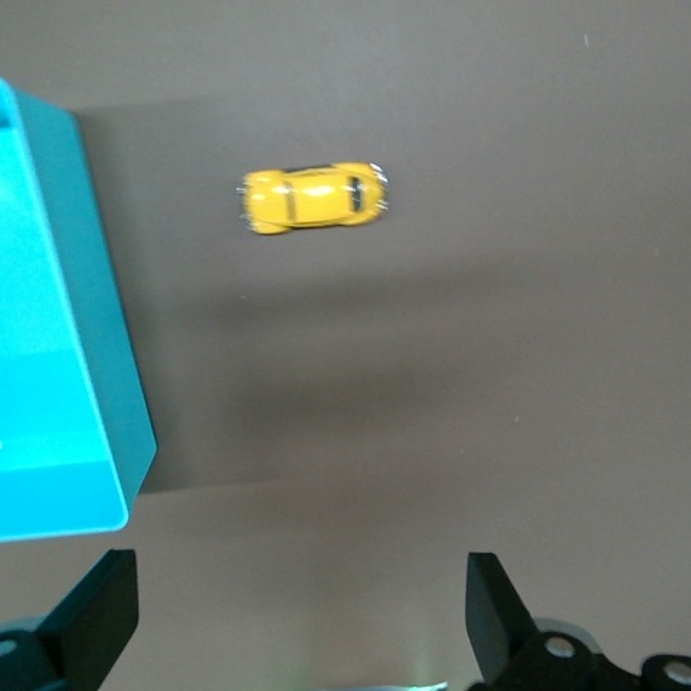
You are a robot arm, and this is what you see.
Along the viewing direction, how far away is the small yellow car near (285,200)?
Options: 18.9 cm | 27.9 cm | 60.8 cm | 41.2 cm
41.2 cm
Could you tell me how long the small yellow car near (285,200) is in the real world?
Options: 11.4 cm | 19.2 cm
11.4 cm
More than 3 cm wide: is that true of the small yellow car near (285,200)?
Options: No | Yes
Yes
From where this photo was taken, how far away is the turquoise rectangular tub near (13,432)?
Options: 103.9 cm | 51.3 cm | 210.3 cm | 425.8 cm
51.3 cm
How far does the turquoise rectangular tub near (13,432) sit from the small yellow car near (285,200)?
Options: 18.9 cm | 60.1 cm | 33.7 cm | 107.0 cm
33.7 cm
